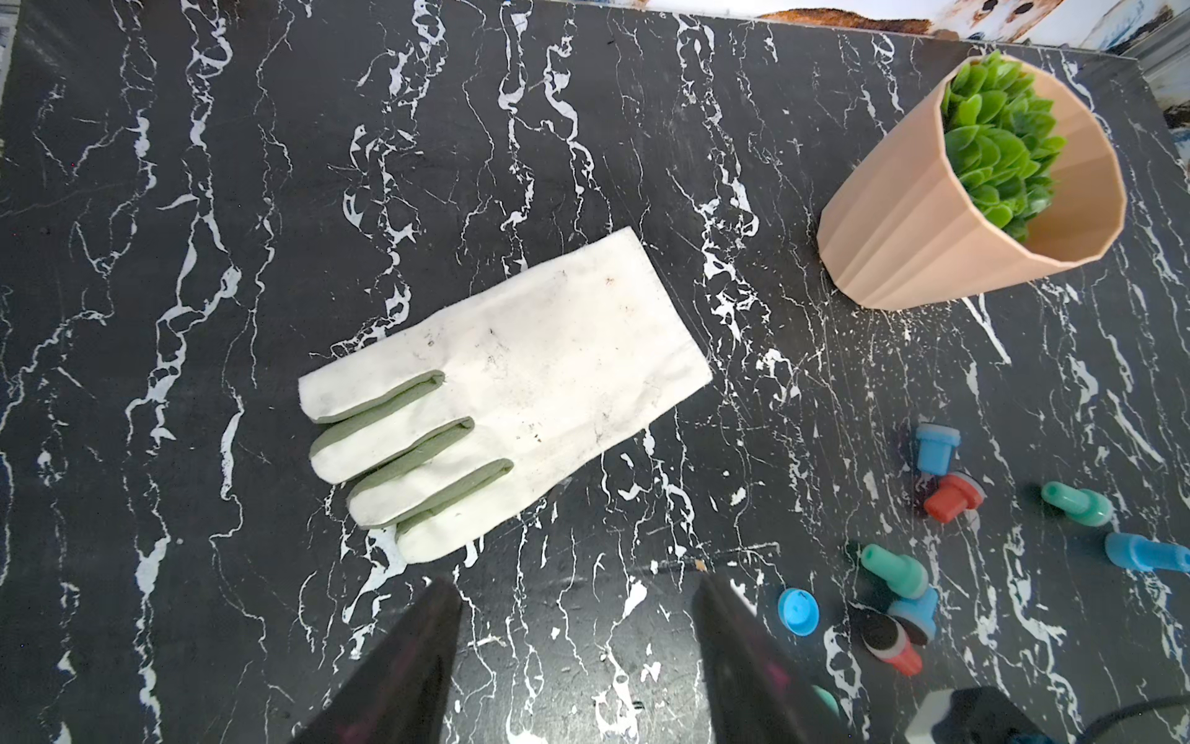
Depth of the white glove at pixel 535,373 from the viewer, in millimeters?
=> 285 mm
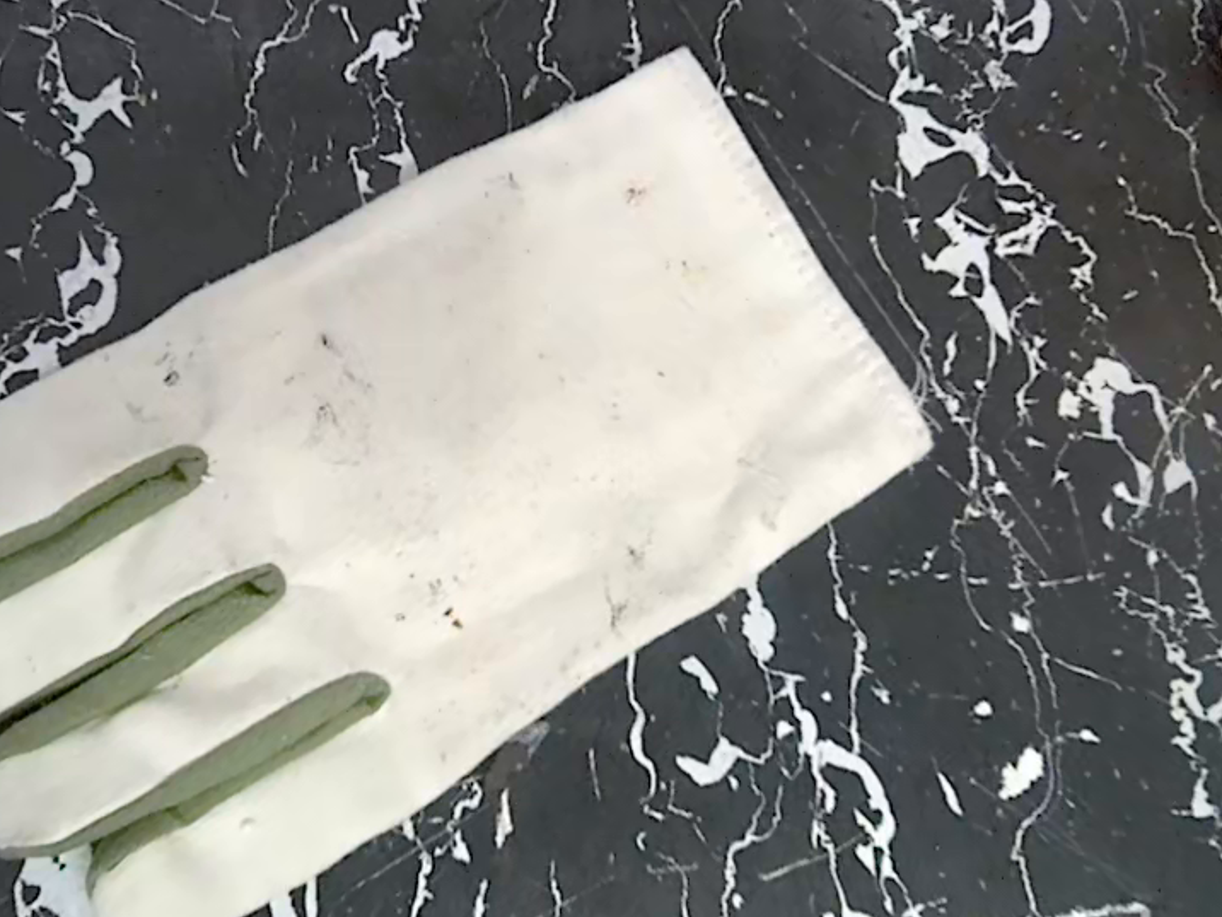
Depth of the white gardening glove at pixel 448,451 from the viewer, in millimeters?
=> 295 mm
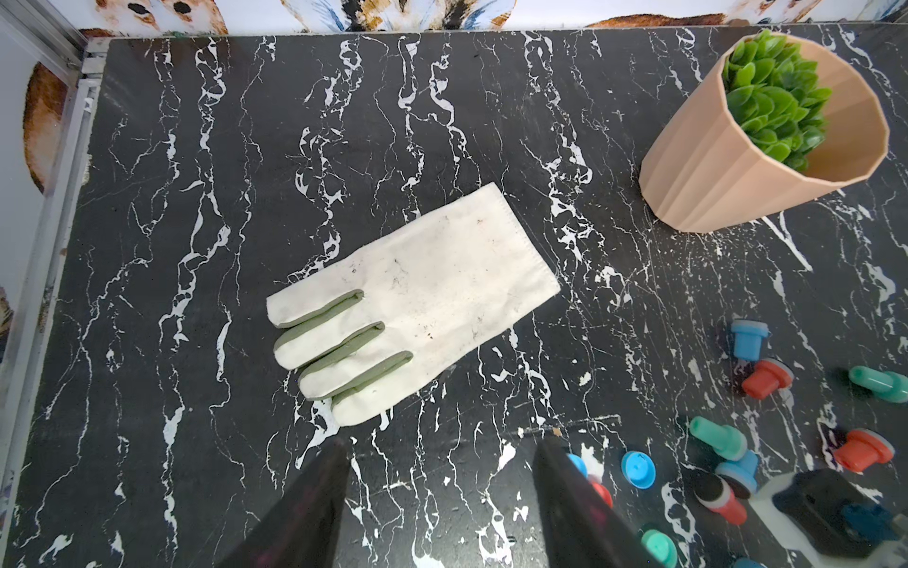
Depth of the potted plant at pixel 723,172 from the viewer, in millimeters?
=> 258 mm
